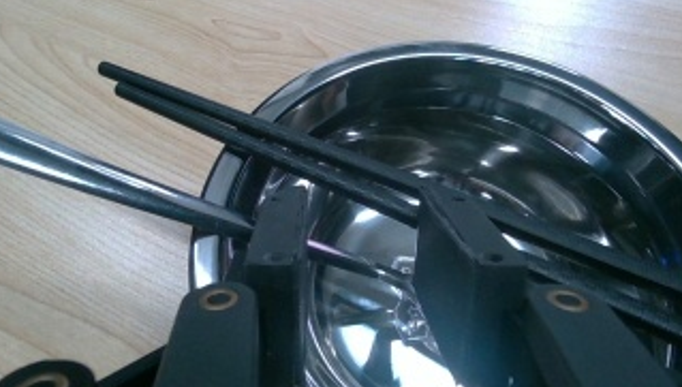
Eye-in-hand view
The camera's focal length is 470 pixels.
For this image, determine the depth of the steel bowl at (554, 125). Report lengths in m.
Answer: roughly 0.148 metres
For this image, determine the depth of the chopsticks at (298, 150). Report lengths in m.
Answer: roughly 0.104 metres
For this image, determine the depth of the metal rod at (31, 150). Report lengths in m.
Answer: roughly 0.090 metres
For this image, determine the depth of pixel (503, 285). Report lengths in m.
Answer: roughly 0.071 metres
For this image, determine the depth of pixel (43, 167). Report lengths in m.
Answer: roughly 0.091 metres
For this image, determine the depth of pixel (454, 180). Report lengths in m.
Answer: roughly 0.166 metres
